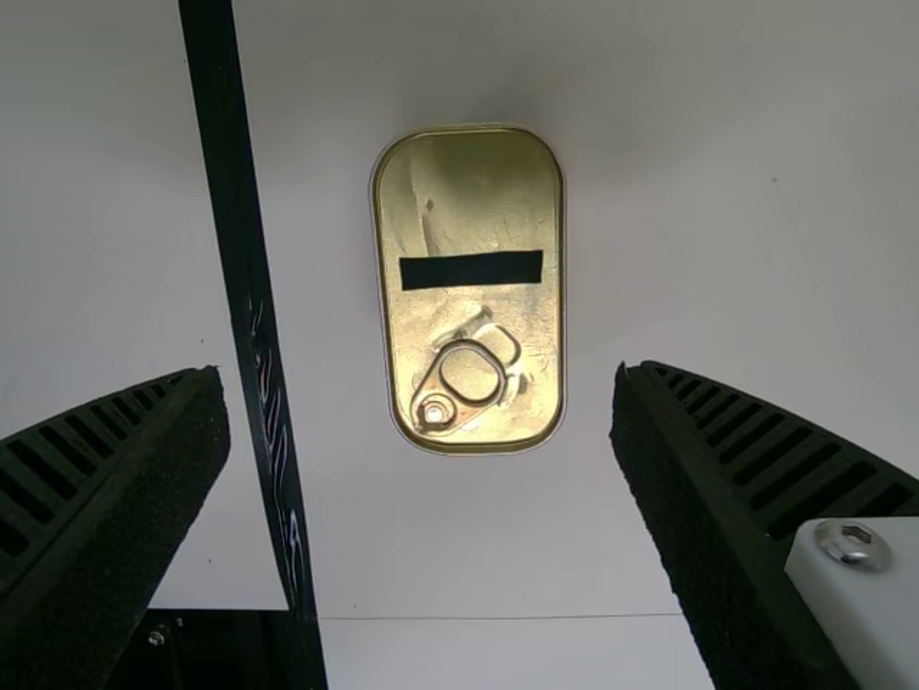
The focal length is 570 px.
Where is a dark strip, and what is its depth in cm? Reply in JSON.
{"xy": [498, 266], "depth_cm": 17.0}
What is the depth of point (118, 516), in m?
0.076
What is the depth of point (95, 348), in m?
0.230
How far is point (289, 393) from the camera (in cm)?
23.3
